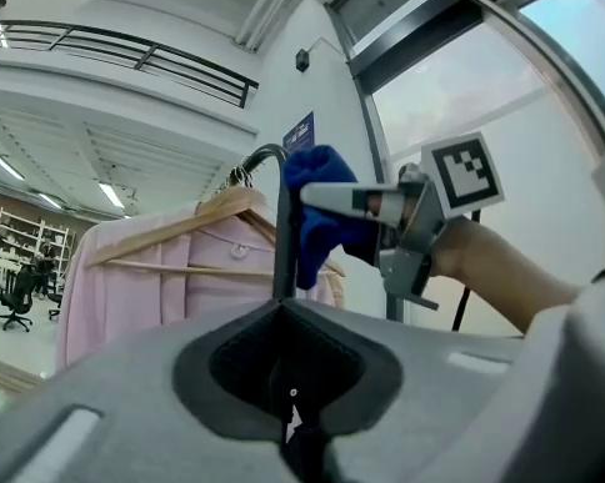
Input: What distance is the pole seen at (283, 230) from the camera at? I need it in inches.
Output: 7.9 inches.
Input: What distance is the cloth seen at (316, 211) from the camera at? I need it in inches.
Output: 7.6 inches.
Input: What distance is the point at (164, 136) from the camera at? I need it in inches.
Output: 46.0 inches.
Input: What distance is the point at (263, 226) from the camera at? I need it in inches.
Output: 13.2 inches.
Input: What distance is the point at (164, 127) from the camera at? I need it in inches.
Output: 43.3 inches.
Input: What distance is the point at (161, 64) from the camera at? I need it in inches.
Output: 46.5 inches.
